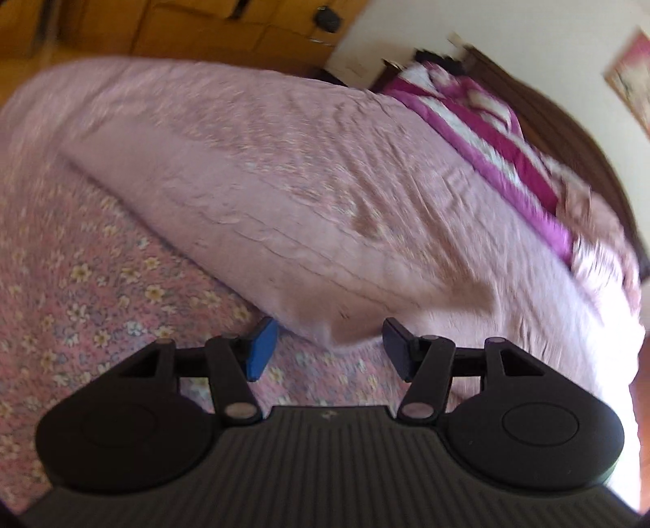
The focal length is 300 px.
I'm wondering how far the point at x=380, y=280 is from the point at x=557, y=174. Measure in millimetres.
It's about 1836 mm.
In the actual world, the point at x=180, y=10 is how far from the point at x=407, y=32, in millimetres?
Approximately 1645 mm.
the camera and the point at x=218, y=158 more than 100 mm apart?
yes
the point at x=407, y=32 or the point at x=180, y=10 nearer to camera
It's the point at x=180, y=10.
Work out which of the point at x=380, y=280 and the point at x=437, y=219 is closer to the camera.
The point at x=380, y=280 is in front.
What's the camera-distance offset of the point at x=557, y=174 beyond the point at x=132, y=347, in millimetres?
Estimated 1288 mm.
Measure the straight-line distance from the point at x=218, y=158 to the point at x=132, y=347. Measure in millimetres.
Looks like 169 mm.
